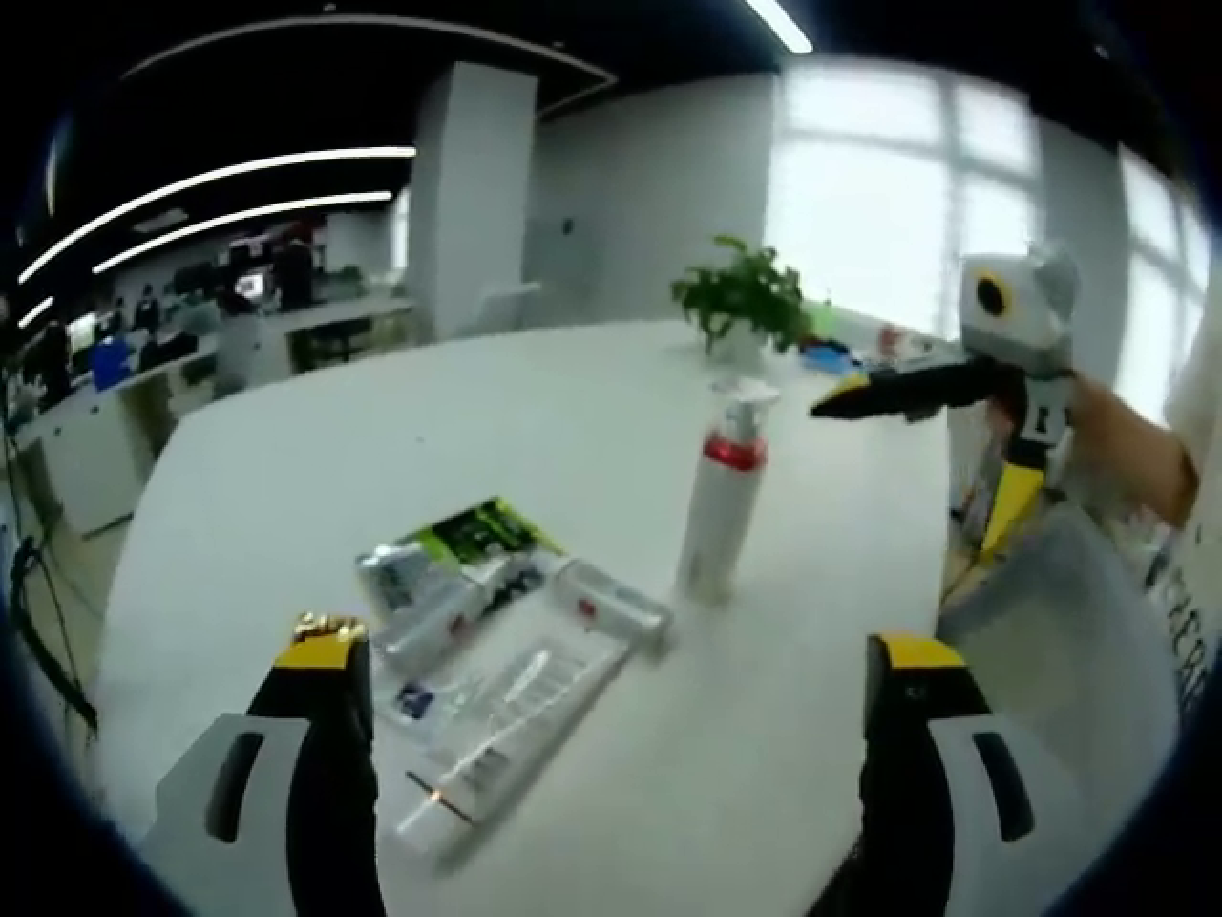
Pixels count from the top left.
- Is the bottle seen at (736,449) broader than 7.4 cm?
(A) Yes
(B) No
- B
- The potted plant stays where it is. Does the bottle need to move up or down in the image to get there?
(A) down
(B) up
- B
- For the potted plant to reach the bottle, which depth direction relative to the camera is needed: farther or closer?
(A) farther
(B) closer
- B
